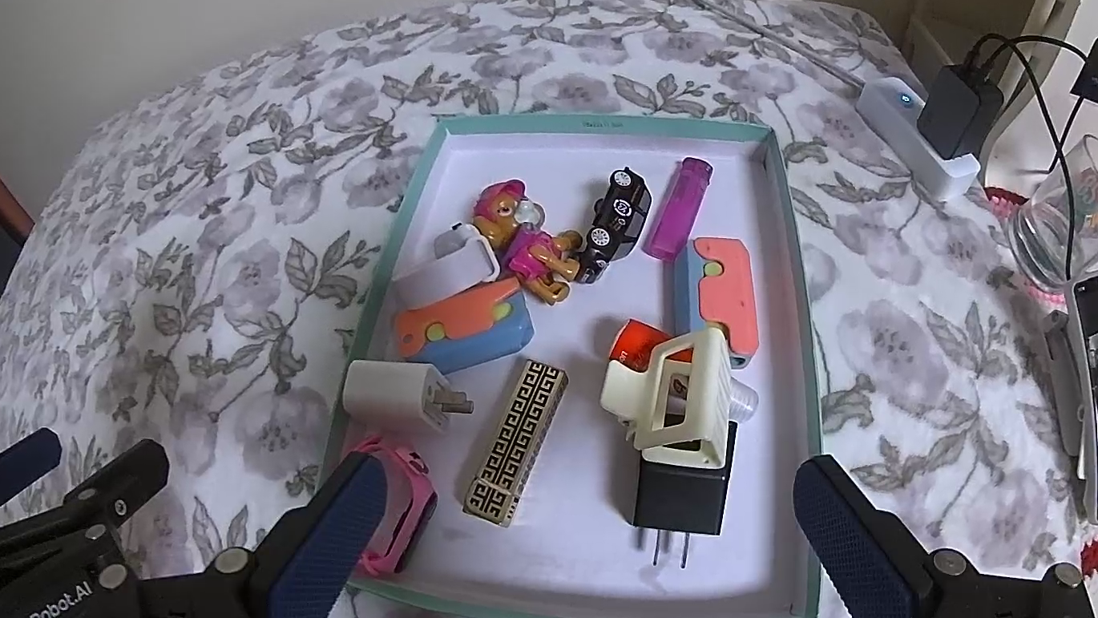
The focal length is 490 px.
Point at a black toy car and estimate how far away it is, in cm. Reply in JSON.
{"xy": [618, 220], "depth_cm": 25.9}
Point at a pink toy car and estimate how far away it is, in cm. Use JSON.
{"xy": [401, 505], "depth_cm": 20.8}
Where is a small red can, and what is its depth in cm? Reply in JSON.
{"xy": [638, 346], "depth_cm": 22.6}
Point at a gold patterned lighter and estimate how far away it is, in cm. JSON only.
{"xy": [518, 445], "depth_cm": 21.7}
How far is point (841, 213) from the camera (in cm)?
29.4
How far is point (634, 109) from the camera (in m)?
0.352
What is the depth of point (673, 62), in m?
0.381
